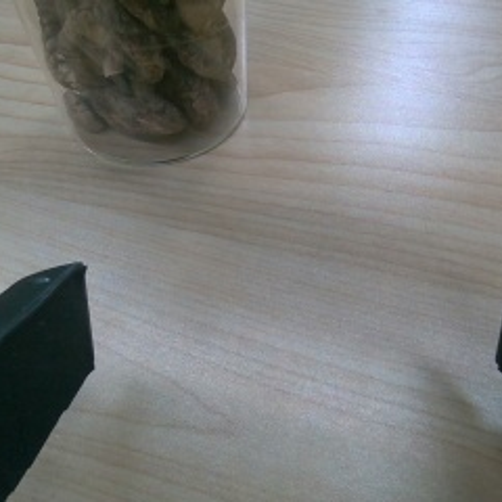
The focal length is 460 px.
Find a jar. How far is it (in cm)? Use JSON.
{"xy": [141, 57], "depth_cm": 12.0}
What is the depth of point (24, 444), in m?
0.07
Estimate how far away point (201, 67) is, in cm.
13.1
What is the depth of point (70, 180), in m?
0.14
